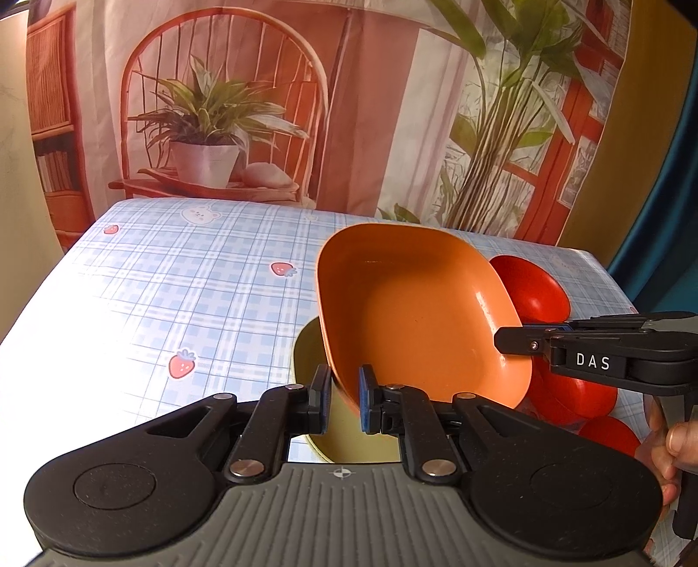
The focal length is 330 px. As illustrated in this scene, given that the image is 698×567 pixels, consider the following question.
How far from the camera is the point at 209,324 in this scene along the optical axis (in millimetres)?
285

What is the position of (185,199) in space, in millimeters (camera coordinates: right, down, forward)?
(-253, -149, 470)

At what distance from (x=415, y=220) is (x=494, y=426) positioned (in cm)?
54.2

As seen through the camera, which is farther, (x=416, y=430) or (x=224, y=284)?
(x=224, y=284)

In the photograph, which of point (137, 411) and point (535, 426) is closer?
point (535, 426)

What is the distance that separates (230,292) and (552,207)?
574 millimetres

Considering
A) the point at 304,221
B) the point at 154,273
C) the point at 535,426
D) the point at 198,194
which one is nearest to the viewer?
the point at 535,426

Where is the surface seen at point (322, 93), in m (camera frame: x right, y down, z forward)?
(-0.030, -0.304, 0.434)

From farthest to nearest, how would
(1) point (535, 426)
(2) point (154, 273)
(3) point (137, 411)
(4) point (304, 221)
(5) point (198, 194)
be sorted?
(5) point (198, 194) > (4) point (304, 221) > (2) point (154, 273) > (3) point (137, 411) > (1) point (535, 426)

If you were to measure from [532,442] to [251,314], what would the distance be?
27.5 cm

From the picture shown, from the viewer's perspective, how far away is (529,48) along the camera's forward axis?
339 millimetres

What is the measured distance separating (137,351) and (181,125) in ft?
1.361

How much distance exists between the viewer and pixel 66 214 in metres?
0.577

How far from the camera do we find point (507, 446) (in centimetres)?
6.2

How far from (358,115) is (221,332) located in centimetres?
38.4

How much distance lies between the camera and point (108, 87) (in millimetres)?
396

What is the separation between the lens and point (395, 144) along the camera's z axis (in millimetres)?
491

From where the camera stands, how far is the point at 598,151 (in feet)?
1.395

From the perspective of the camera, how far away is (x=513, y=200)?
52.4 centimetres

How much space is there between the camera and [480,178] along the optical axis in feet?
1.683

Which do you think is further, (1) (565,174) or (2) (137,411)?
(1) (565,174)

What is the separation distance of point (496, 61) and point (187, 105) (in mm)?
506

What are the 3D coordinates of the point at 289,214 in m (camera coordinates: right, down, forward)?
(-0.075, -0.111, 0.455)
